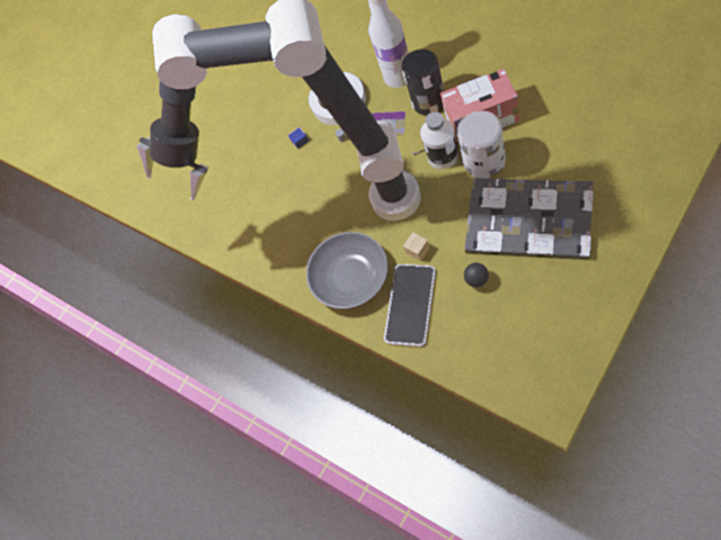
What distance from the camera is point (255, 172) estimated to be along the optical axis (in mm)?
1557

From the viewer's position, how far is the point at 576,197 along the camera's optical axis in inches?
53.73

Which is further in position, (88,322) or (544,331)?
(544,331)

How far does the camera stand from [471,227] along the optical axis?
138.5cm

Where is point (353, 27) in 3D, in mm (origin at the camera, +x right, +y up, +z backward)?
(-15, 500, -1652)

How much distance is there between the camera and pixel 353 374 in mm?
2166

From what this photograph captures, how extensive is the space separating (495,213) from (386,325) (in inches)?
10.66

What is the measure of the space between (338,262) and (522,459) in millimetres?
848

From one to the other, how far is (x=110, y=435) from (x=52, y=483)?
0.203 m

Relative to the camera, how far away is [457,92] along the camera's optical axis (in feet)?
4.709

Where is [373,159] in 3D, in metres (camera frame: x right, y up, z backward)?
(0.021, 0.176, -1.273)

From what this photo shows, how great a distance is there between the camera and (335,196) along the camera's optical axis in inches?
58.80

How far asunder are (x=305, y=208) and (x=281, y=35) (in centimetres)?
51.2

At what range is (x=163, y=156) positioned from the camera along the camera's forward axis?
1.213 meters

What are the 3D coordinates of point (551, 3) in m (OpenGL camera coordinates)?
(0.372, 0.519, -1.564)

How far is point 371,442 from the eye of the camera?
6.816ft

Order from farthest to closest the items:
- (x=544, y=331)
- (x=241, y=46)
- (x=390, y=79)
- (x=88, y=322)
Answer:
1. (x=390, y=79)
2. (x=544, y=331)
3. (x=241, y=46)
4. (x=88, y=322)

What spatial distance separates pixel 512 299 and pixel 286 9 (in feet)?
1.965

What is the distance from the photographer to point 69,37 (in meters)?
1.829

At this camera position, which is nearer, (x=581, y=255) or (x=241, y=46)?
(x=241, y=46)

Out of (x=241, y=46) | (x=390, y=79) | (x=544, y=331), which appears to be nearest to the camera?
(x=241, y=46)

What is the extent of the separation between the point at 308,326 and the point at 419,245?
933 mm

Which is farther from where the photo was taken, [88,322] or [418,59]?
[418,59]
